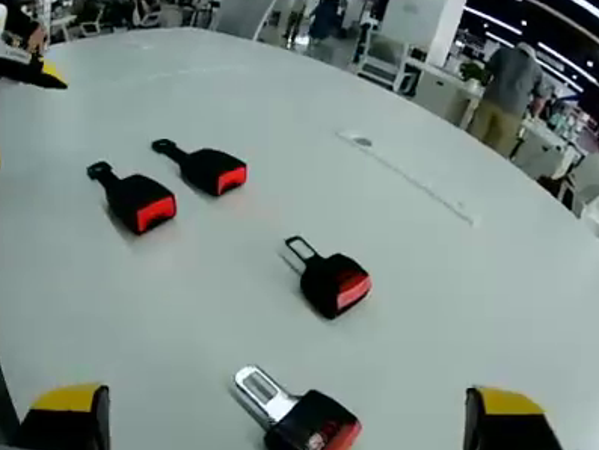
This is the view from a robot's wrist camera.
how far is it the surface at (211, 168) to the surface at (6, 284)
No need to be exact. About 248 millimeters
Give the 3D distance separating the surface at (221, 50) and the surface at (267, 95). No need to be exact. About 588 millimeters
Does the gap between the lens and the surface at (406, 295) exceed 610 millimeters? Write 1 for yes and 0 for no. 0
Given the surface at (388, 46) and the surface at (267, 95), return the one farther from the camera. The surface at (388, 46)
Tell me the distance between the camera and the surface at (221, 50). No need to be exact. About 1078 millimeters
